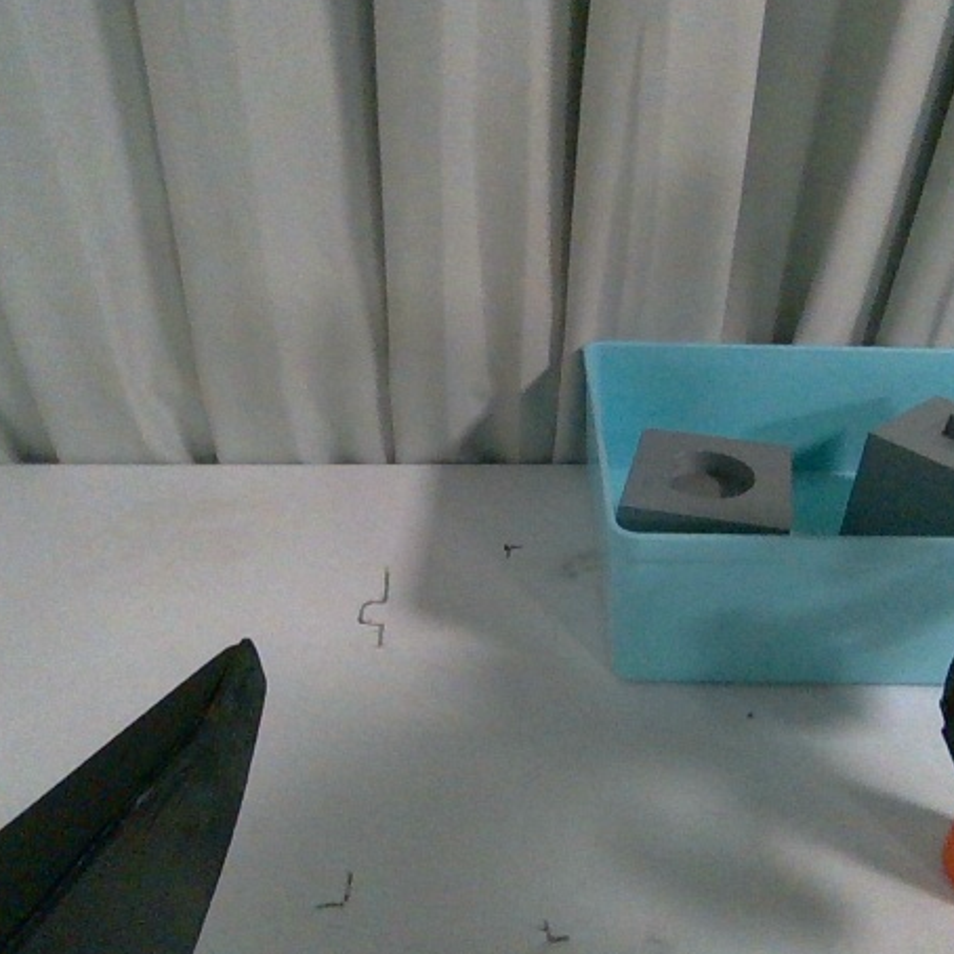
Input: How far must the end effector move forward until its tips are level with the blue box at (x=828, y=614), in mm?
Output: 252
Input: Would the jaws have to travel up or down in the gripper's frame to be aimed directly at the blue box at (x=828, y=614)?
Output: down
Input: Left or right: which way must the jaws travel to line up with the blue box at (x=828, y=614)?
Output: right
